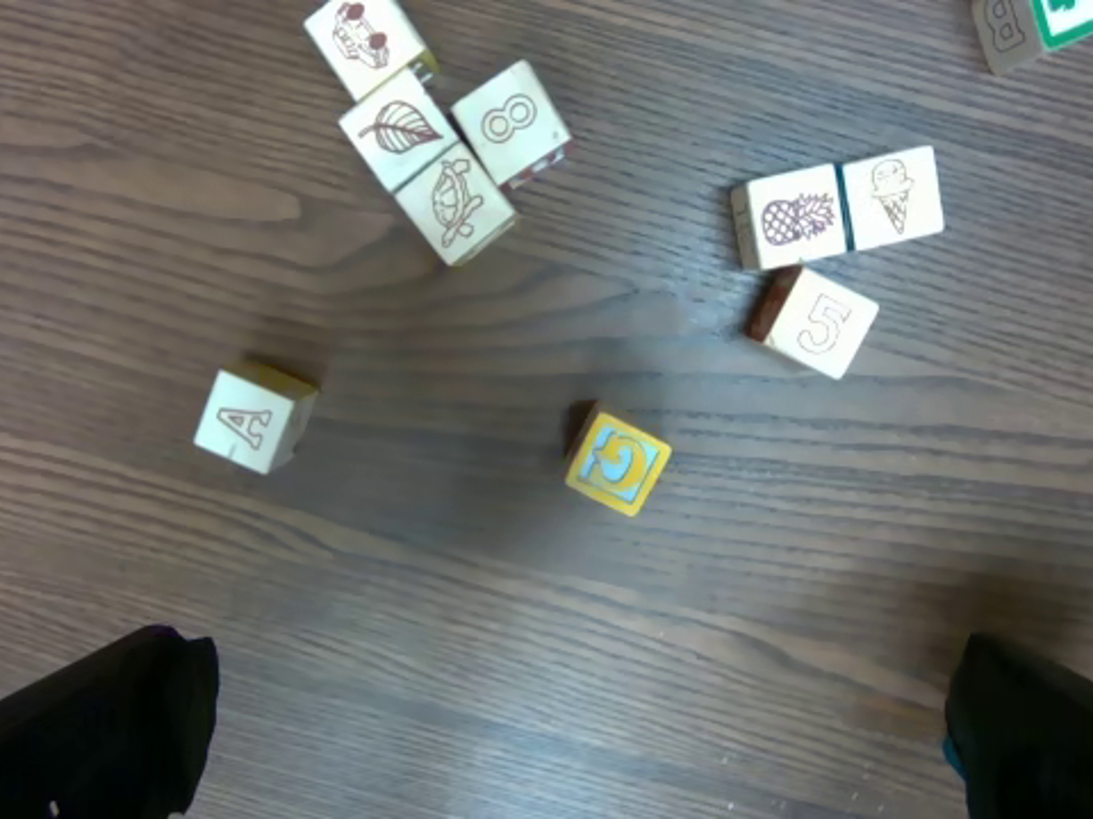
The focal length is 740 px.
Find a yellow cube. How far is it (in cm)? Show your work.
Position in the image: (615, 460)
Edge pixels: (578, 444), (653, 482)
Apparent size = sqrt((653 - 578)**2 + (482 - 444)**2) = 84 px
Actual size ~ 3.0 cm
Distance = focal length * actual size / apparent size = 740 * 3.0 / 84 = 26.4 cm
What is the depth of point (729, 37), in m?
0.27
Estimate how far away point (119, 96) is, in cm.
27.8
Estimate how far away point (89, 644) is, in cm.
31.8
